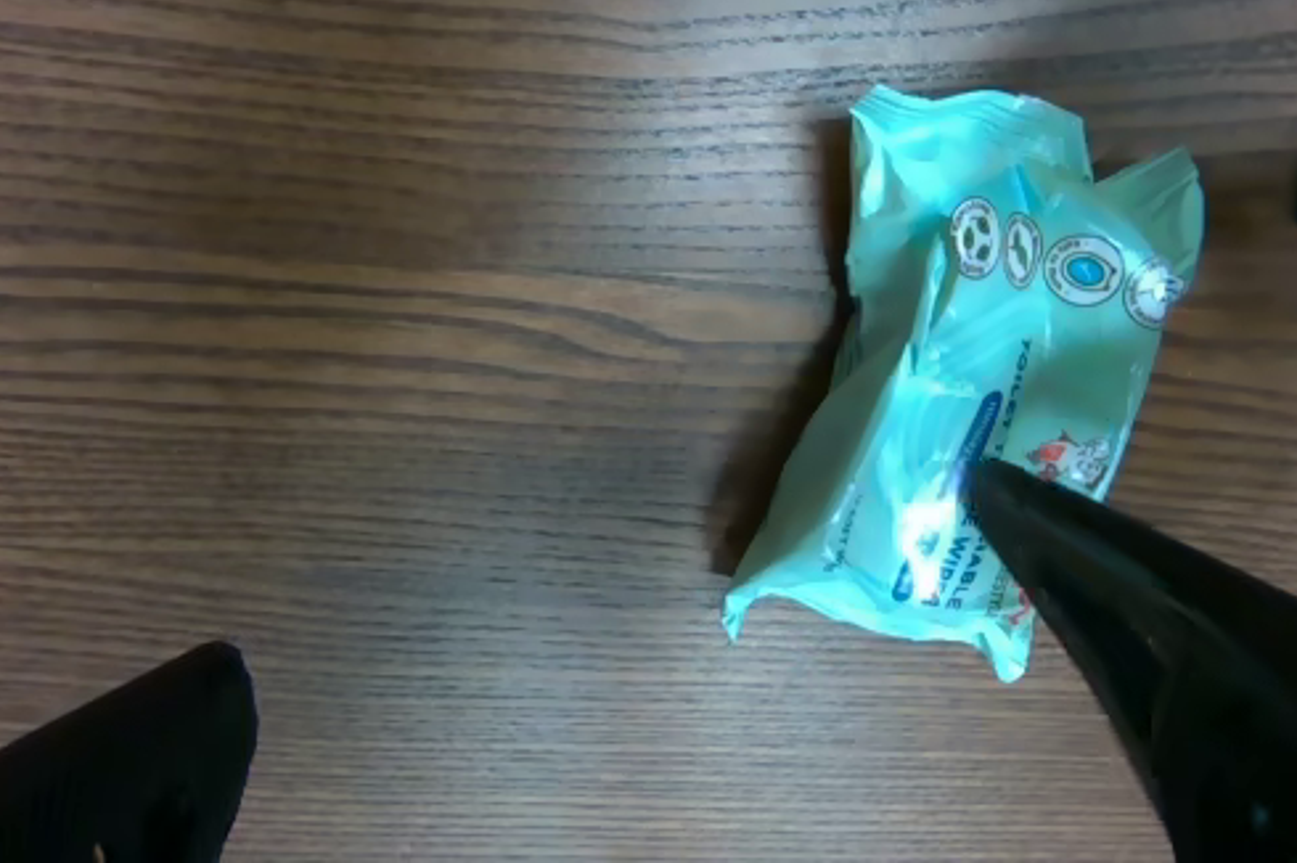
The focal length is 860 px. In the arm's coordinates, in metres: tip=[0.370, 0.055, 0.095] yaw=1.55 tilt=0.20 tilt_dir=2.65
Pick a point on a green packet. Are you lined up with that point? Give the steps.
Green packet: pixel (1023, 263)
Spot straight below the gripper: (643, 410)
Error right in the picture ≈ 0.070 m
Error up in the picture ≈ 0.037 m
Picture right, in the arm's axes = (cos(yaw), sin(yaw)) = (cos(1.55), sin(1.55)) = (0.021, 1.000)
Picture up, in the arm's axes = (-sin(yaw), cos(yaw)) = (-1.000, 0.021)
Move = error right × picture right + error up × picture up = 0.070 × (0.021, 1.000) + 0.037 × (-1.000, 0.021) = (-0.036, 0.071) m
New position = tip + move = (0.370, 0.055) + (-0.036, 0.071) = (0.334, 0.126) m
Distance to move = √((-0.036)² + 0.071²) = 0.080 m
Lined up (within 0.02 m)? 0.080 ≥ 0.02, so no
